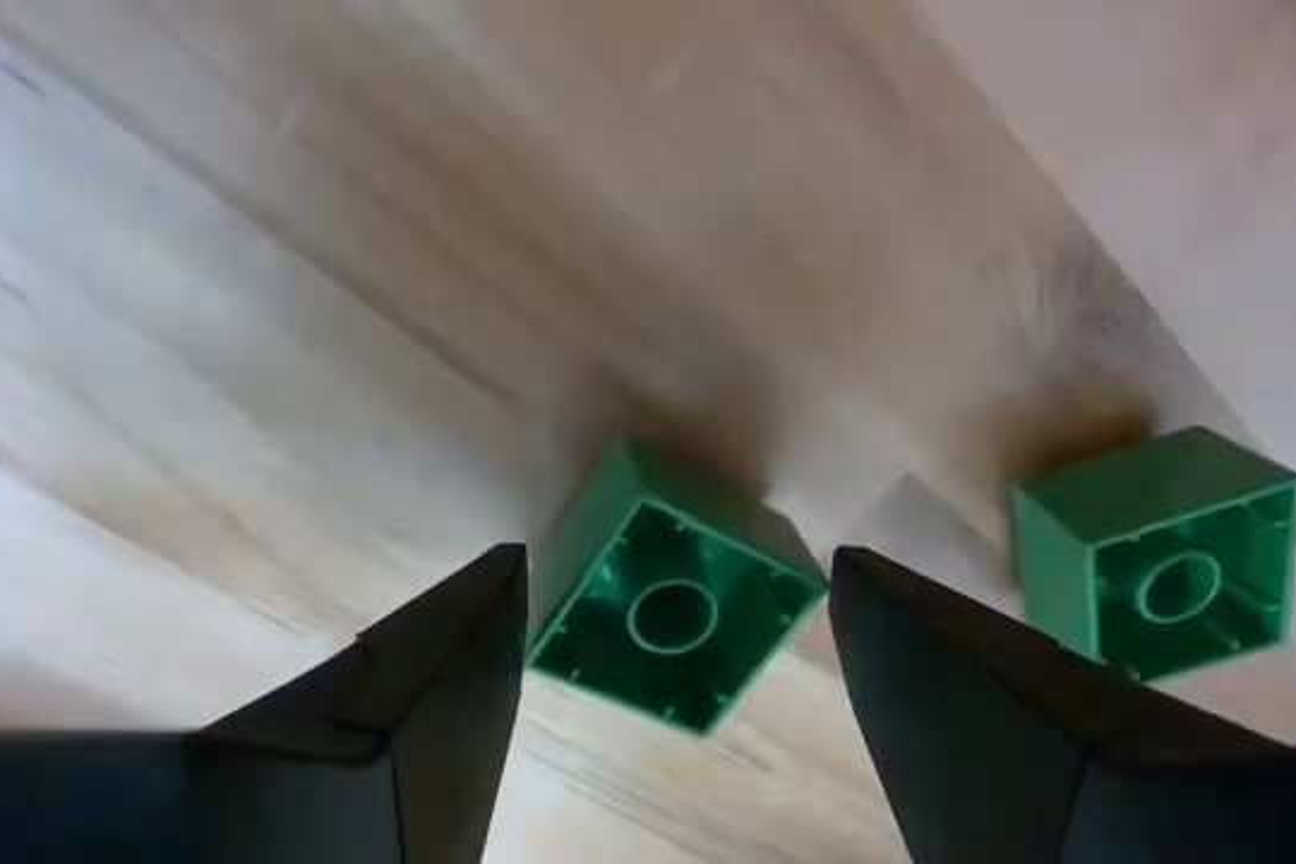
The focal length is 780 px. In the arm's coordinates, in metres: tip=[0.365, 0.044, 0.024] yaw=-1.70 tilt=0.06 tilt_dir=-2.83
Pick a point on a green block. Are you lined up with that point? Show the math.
Green block: at (1160, 526)
Spot straight below the gripper: (677, 553)
Gap right in the image ≈ 0.072 m
Gap up in the image ≈ 0.002 m
Image right, in the arm's axes = (cos(yaw), sin(yaw)) = (cos(-1.70), sin(-1.70)) = (-0.129, -0.992)
Image up, in the arm's axes = (-sin(yaw), cos(yaw)) = (0.992, -0.129)
Move = gap right * image right + gap up * image up = 0.072 * (-0.129, -0.992) + 0.002 * (0.992, -0.129) = (-0.007, -0.072) m
Goal = tip + move = (0.365, 0.044) + (-0.007, -0.072) = (0.358, -0.028) m
Length of the move = sqrt((-0.007)^2 + (-0.072)^2) = 0.072 m
Lined up (within 0.02 m)? 0.072 >= 0.02, so no
